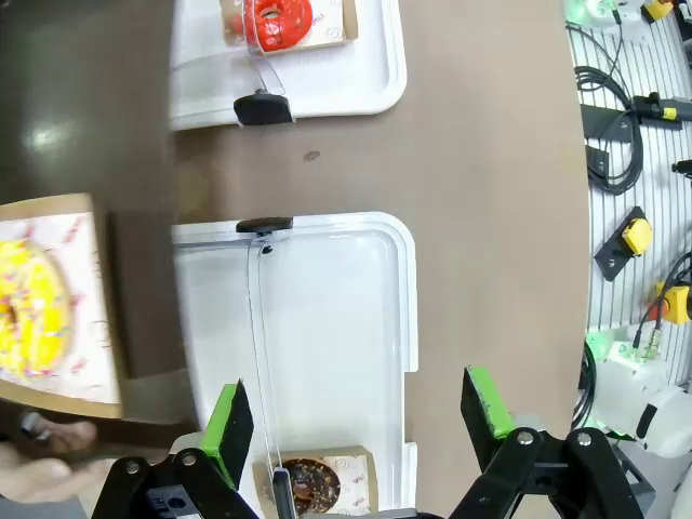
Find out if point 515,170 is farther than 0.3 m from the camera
yes
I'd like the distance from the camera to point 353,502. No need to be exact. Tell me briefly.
Around 0.46 m.
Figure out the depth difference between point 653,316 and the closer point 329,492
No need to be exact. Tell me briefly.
by 0.16 m
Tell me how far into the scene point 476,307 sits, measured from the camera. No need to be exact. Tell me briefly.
Roughly 0.45 m.
